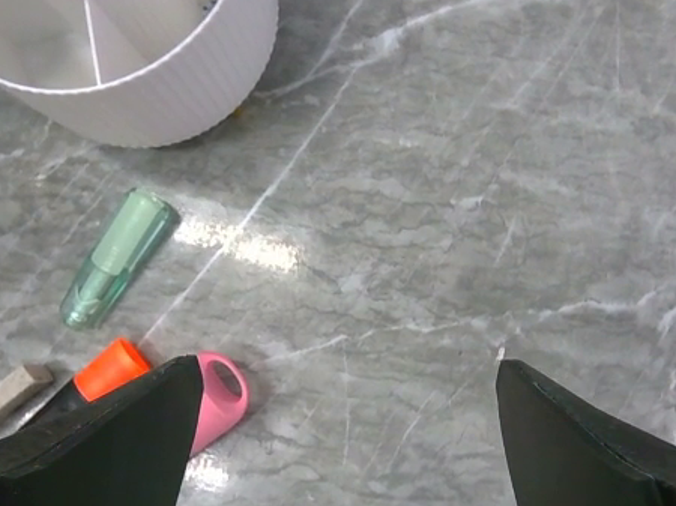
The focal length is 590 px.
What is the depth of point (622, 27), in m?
0.33
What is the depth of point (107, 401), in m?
0.11
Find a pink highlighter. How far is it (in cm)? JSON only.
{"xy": [223, 407], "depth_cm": 28.7}
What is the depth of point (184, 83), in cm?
25.6
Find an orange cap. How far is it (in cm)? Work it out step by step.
Position in the image: (119, 365)
Edge pixels: (82, 396), (138, 350)
Size in the image = √((138 − 82)² + (396 − 350)²) = 72 px
True size ≈ 3.6 cm
Distance = focal length × true size ÷ size in the image = 590 × 3.6 ÷ 72 = 29.5 cm
